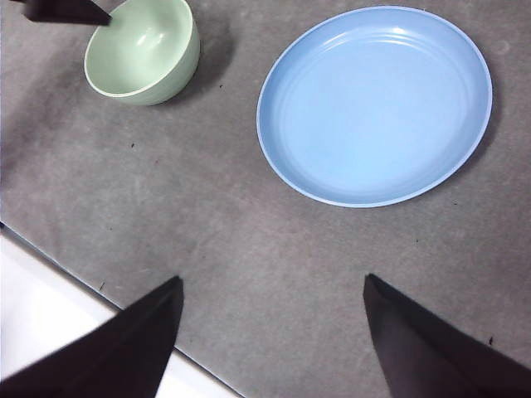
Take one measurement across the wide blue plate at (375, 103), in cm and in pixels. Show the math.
Physical size ≈ 20.0 cm
Opposite edges: (260, 144), (488, 68)
Apparent size = √((488 − 260)² + (144 − 68)²) = 240 px
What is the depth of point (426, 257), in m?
0.298
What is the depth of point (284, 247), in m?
0.337
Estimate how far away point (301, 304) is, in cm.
31.6
